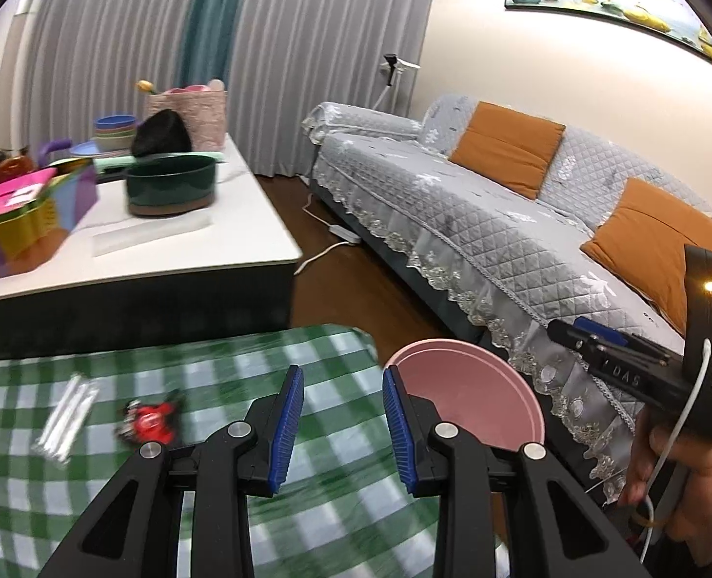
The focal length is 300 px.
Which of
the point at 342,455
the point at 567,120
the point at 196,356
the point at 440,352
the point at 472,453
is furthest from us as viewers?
the point at 567,120

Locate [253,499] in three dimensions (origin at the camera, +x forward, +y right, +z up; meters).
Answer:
(0.182, -0.079, -0.164)

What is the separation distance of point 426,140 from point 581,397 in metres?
1.666

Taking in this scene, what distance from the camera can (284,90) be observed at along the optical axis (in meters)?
1.666

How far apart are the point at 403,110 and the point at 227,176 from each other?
2.051 meters

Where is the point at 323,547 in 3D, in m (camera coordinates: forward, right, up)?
(0.161, -0.022, -0.193)

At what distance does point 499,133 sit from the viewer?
1145 millimetres

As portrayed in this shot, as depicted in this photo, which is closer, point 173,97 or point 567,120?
point 173,97

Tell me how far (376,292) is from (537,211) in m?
0.634

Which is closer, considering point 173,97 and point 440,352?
point 440,352

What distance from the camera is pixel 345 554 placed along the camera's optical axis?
159mm

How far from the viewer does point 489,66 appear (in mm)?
1298

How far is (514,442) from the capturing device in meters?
0.360

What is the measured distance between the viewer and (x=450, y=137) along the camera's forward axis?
151.9cm

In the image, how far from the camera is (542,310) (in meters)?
0.555

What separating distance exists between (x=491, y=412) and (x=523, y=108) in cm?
153.3

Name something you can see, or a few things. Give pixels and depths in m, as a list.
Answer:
- red wrapper (150, 419): 0.188 m
- checked cloth (227, 371): 0.281 m

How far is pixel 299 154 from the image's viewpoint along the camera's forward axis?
2.011m
